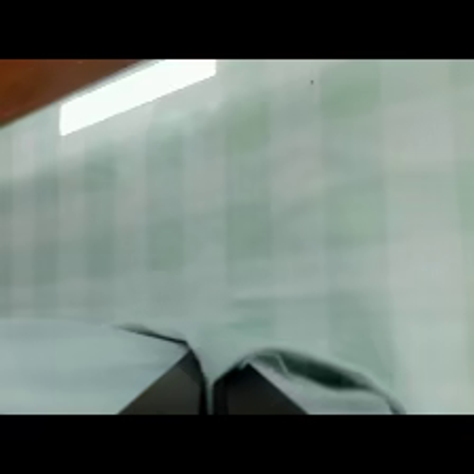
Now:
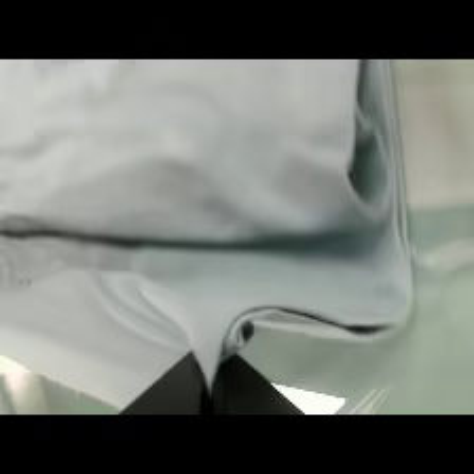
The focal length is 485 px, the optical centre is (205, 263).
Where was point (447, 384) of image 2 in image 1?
out of view
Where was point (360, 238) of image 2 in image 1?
out of view
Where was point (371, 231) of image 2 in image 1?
out of view
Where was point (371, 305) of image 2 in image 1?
out of view
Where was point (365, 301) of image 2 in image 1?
out of view
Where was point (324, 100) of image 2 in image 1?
out of view
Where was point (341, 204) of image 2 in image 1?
out of view
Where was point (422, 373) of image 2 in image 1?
out of view
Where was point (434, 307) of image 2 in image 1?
out of view
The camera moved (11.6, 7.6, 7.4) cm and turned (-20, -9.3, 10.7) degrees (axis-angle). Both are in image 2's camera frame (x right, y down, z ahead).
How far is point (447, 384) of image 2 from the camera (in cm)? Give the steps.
Match in image 1: out of view, so can't triangulate
Depth by eye ≈ 21.1 cm
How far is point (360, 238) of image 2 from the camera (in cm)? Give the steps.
Match in image 1: out of view, so can't triangulate
Depth by eye ≈ 21.9 cm
